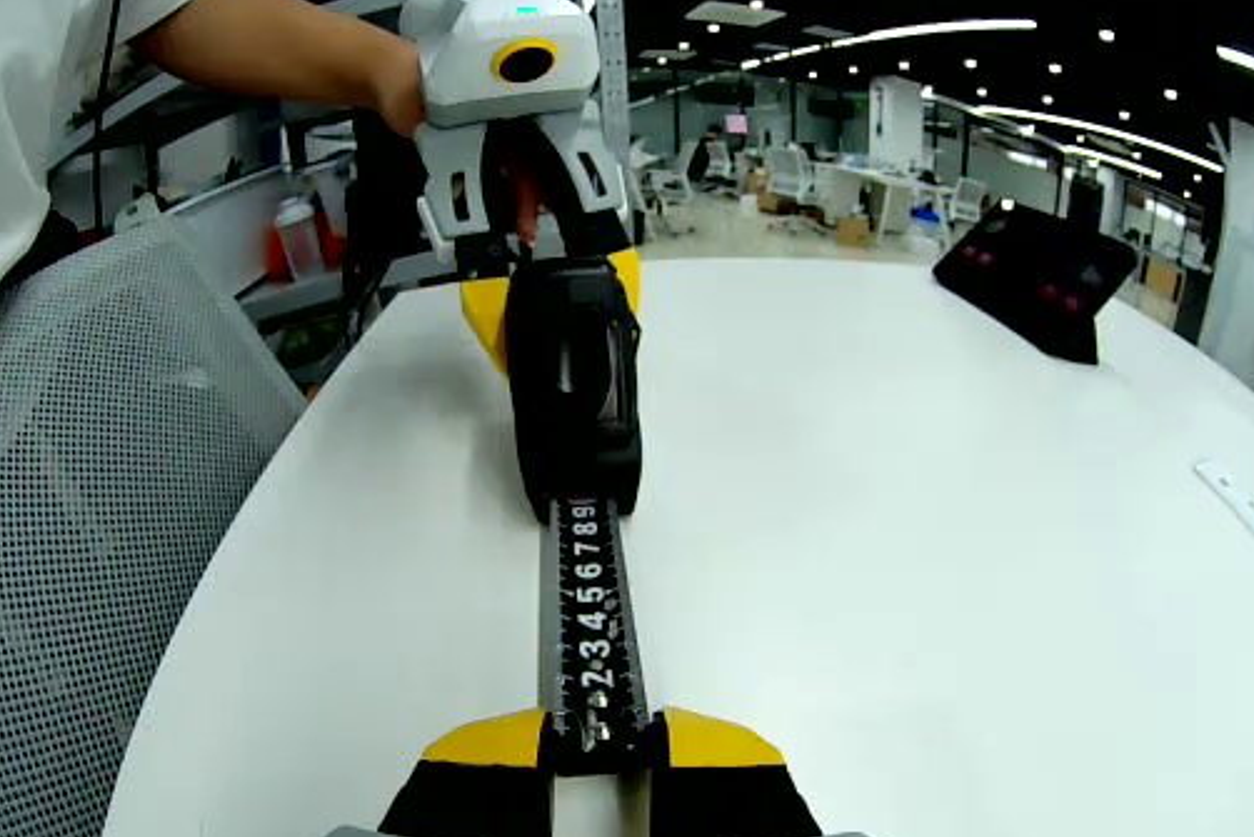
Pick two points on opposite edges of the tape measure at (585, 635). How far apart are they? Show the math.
Real size ≈ 2.1 cm
Opposite edges: (554, 637), (634, 634)
Size in pixels = √((634 − 554)² + (637 − 634)²) = 80 px
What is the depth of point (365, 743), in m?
0.119
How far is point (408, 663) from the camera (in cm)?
14.3
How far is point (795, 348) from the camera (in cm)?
32.5
